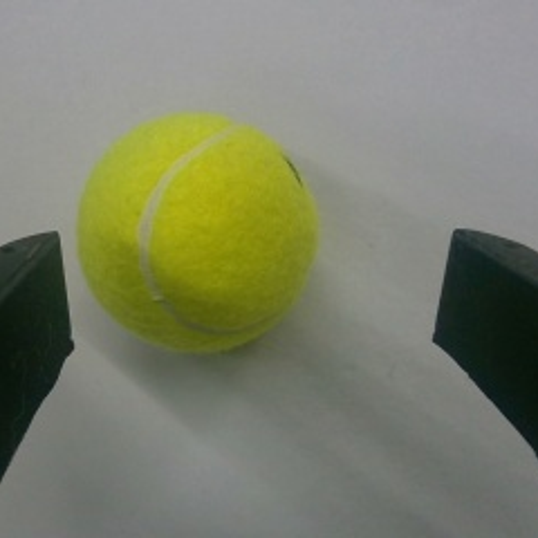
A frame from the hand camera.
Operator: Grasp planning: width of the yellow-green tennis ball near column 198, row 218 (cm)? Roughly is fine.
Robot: I'd say 6 cm.
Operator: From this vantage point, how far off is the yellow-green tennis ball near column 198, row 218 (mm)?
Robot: It's about 106 mm away.
